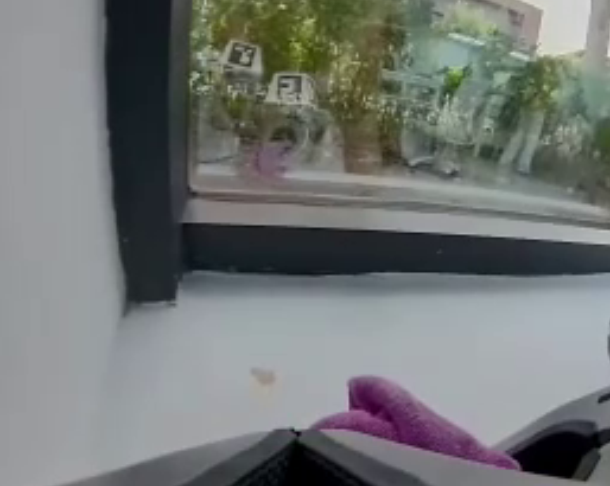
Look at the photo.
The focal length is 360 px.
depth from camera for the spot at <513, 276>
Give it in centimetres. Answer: 41.2 cm.
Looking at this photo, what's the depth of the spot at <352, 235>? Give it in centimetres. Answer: 34.5 cm.
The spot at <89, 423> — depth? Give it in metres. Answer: 0.178 m.
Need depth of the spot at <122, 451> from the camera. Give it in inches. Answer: 6.7 in.
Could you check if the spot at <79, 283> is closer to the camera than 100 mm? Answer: No.
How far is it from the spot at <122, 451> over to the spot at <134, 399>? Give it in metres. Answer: 0.038 m.
